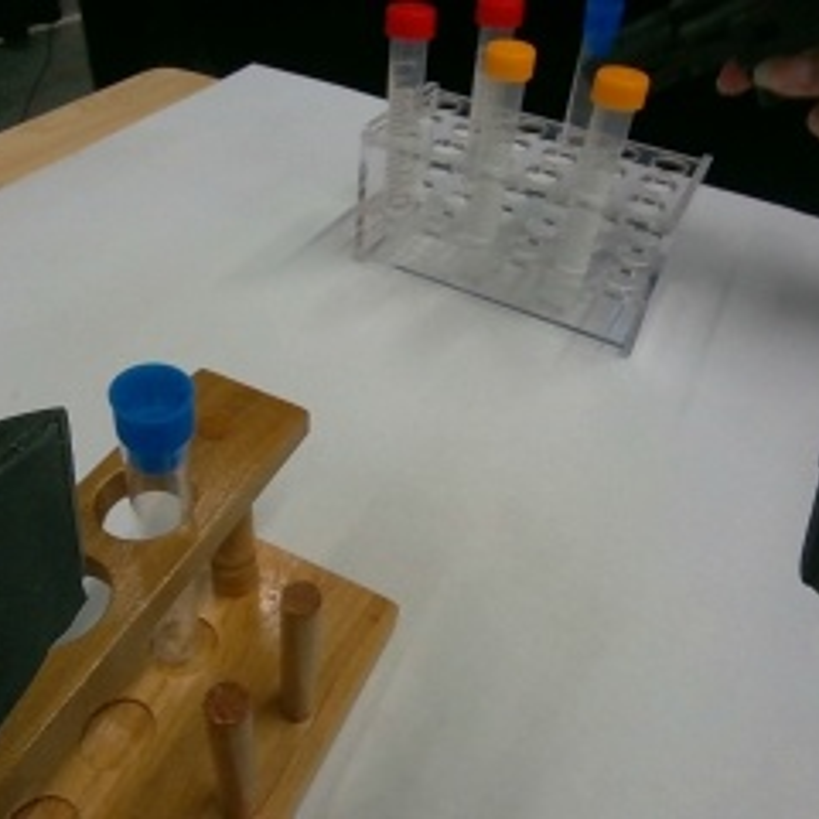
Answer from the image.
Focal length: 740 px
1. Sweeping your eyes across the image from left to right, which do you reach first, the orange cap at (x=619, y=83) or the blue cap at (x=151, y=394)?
The blue cap
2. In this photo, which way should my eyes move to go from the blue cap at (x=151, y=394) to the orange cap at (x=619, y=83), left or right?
Right
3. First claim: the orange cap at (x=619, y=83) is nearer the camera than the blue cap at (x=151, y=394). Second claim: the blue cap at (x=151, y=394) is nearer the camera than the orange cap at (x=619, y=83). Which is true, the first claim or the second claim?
The second claim
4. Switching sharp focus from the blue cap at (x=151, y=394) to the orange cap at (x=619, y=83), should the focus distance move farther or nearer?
Farther
